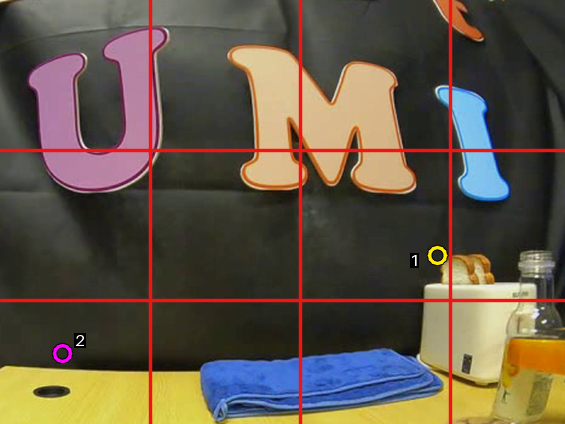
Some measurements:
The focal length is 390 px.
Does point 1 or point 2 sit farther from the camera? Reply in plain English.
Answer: Point 1 sits farther back.
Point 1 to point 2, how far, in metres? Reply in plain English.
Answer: Around 0.742 m.
